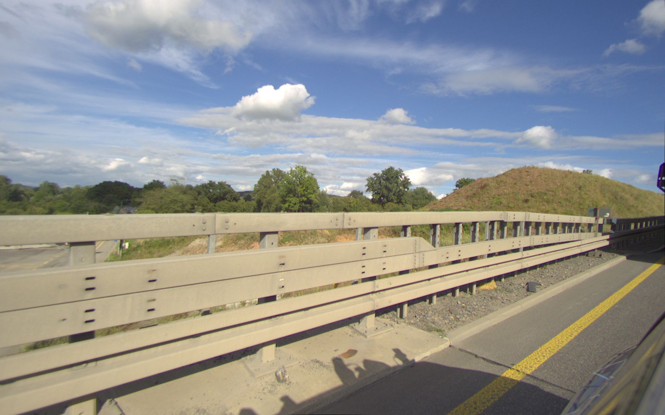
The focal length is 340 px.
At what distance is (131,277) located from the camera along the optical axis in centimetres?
4101

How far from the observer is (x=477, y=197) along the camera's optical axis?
76393 mm

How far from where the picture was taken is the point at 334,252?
43632mm

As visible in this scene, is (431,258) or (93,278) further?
(93,278)

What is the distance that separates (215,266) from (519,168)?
70.0 m

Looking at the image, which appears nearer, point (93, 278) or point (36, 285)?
point (36, 285)

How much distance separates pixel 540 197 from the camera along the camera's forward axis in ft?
222

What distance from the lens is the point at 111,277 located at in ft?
129

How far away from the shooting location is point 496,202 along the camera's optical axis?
70394 millimetres

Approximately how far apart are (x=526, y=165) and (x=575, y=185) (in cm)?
1039

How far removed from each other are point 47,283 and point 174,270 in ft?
41.6

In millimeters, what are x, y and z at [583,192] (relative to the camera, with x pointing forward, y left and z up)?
(70149, -52029, 2262)

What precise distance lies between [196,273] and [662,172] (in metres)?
40.5

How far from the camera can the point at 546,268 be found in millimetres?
7841

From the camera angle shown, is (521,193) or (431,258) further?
(521,193)

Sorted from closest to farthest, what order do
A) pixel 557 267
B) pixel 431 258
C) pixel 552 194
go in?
pixel 557 267 → pixel 431 258 → pixel 552 194

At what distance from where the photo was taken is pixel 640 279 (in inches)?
286

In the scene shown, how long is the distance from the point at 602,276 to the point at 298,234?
135 ft

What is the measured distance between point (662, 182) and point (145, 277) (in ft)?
152

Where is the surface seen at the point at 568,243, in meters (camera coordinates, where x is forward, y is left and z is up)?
(7.90, -5.53, -0.88)

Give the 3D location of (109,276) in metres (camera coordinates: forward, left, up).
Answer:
(37.53, 23.87, -7.69)

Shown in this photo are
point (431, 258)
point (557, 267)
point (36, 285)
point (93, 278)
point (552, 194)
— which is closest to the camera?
point (557, 267)

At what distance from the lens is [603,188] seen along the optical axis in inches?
3069
